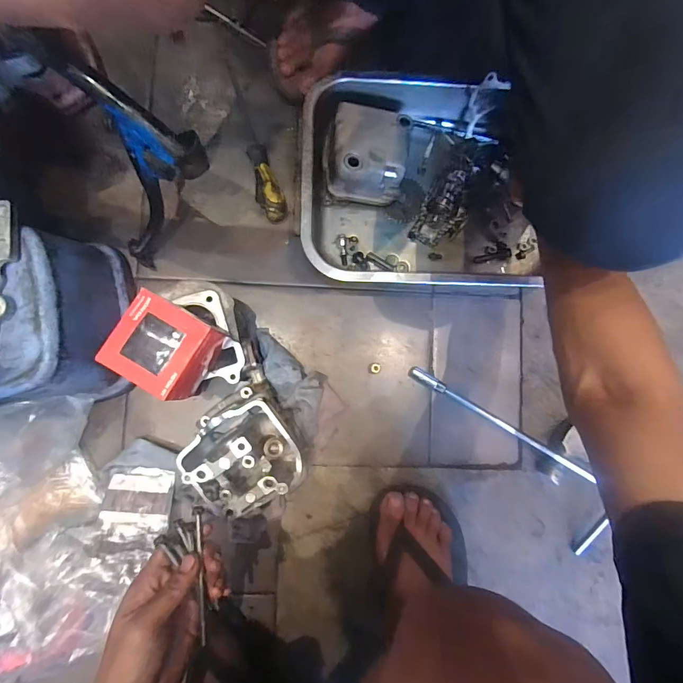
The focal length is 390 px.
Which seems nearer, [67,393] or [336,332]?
[67,393]

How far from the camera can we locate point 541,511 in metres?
0.52

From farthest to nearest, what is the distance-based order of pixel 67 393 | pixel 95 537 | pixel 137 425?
pixel 137 425, pixel 95 537, pixel 67 393

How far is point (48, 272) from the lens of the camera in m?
0.38

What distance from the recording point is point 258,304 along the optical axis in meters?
0.52

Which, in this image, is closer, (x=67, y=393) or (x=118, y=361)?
(x=118, y=361)

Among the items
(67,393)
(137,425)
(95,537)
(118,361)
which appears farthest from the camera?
(137,425)

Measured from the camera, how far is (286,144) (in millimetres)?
528

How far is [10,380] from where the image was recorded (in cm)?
35.9

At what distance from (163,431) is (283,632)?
29.8 centimetres

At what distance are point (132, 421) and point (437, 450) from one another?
0.40 m

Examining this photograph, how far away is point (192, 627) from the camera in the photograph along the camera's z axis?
0.36 m

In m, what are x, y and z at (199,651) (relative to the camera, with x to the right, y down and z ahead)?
(-0.166, 0.363, 0.459)

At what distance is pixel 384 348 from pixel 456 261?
0.16 metres

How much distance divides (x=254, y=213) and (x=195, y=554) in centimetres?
39.5

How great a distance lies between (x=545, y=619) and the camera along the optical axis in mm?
499

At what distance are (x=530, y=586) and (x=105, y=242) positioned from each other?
69.9cm

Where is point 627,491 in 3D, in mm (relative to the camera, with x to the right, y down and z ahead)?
(176, 93, 242)

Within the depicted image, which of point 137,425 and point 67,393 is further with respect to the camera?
point 137,425

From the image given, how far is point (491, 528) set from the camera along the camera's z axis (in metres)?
0.52

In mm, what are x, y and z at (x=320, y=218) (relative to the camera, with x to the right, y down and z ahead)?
(-29, -164, 525)

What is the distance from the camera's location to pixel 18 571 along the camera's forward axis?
0.44 meters

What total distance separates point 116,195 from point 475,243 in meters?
0.47
